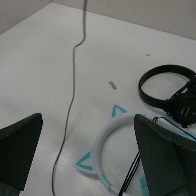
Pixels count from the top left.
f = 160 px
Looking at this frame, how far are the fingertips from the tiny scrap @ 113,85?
0.313 m
